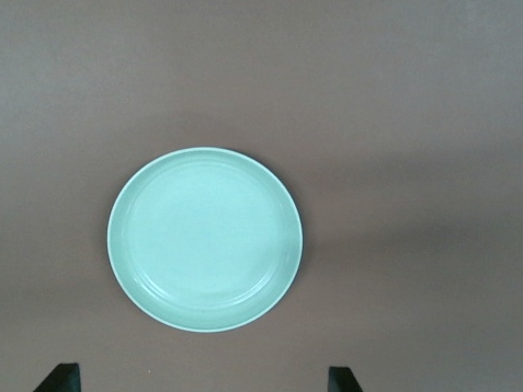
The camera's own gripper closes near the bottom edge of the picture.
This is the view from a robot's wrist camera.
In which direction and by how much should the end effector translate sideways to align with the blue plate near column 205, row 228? 1.9 centimetres to the left
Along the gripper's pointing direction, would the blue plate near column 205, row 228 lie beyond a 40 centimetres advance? no
